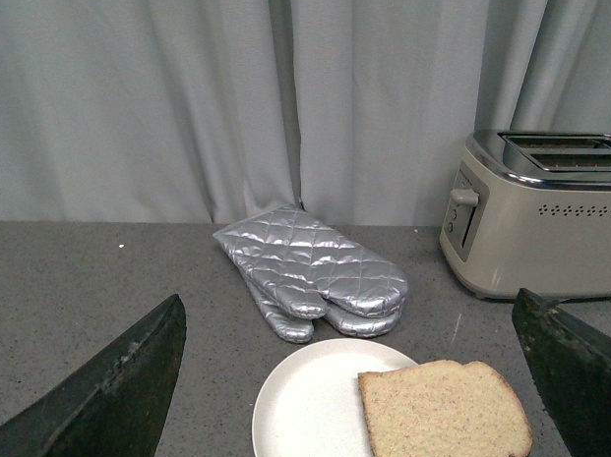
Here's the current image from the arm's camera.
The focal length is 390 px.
If I'm looking through this camera, how far away is the spot at <307, 258>?
Relative to the camera, the spot at <307, 258> sits at a depth of 21.5 inches.
Find which of the spot at <259, 322> and the spot at <114, 347> lies farther from the camera.
Between the spot at <259, 322> and the spot at <114, 347>, the one lying at greater depth is the spot at <259, 322>.
Is the spot at <585, 254> in front of the spot at <270, 237>, as seen from the camera? True or false?
true
